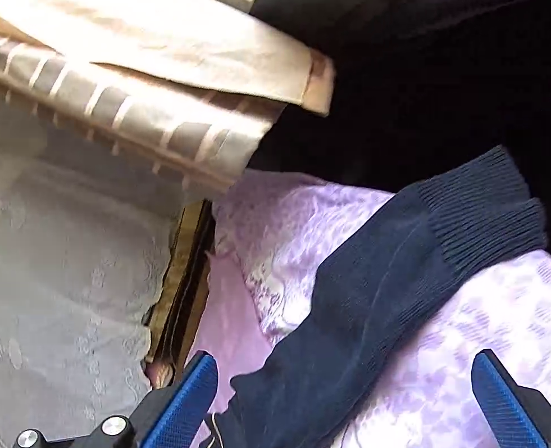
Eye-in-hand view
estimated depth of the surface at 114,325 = 0.728 meters
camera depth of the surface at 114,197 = 0.753 meters
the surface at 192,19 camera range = 0.319 meters
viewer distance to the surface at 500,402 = 0.073 meters
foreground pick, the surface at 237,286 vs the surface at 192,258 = The surface at 237,286
